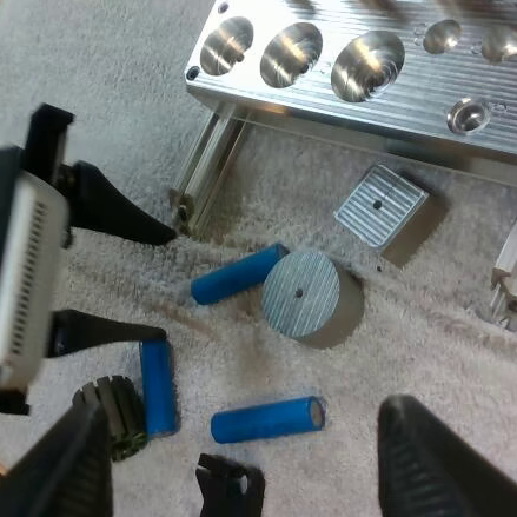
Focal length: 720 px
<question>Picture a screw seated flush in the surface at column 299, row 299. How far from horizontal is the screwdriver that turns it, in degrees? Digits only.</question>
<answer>89</answer>
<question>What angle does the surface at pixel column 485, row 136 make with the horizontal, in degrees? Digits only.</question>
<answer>2</answer>
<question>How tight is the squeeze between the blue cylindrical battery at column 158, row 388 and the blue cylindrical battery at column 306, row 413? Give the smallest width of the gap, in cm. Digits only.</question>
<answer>3.4</answer>
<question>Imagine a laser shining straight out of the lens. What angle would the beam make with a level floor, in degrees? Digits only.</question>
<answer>52</answer>
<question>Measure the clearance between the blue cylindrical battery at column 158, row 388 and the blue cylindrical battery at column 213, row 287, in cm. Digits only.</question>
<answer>3.5</answer>
